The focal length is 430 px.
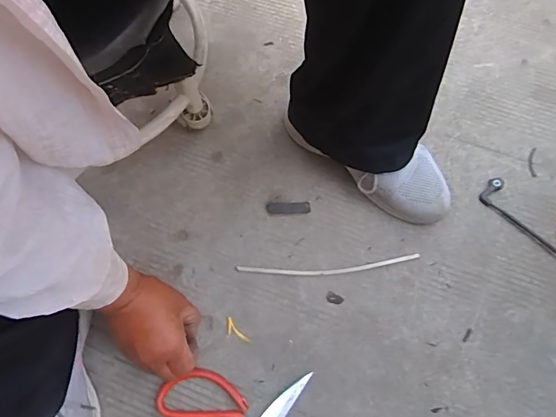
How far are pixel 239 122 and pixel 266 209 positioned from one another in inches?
5.57

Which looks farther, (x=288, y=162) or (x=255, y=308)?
(x=288, y=162)

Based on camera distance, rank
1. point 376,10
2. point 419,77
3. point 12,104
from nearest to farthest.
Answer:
point 12,104 < point 376,10 < point 419,77

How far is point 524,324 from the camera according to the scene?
1.668 feet

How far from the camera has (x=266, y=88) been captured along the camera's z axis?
0.632 m

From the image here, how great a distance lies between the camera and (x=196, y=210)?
565mm

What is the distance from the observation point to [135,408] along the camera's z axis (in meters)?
0.489

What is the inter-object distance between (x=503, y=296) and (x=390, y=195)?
18.4 cm

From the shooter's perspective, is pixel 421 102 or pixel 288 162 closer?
pixel 421 102

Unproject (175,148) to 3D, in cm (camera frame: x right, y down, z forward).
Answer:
(-14.2, -8.3, 59.6)

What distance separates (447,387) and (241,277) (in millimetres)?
270

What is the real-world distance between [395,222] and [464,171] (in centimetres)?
12.4

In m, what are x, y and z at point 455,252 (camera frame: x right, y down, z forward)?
(0.226, 0.056, 0.539)

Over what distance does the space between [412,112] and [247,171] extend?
239mm

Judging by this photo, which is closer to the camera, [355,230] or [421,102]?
[421,102]

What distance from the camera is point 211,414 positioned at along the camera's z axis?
0.481 m

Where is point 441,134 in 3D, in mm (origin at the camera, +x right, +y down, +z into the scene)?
(232, -106, 604)

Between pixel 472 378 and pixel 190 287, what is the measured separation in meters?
0.348

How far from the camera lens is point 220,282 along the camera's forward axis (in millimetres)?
531

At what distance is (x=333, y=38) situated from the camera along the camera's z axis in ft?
1.253

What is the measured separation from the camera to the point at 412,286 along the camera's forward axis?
0.529 m

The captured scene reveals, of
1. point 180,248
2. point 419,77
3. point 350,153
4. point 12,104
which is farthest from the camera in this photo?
point 180,248

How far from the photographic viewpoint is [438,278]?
20.94 inches
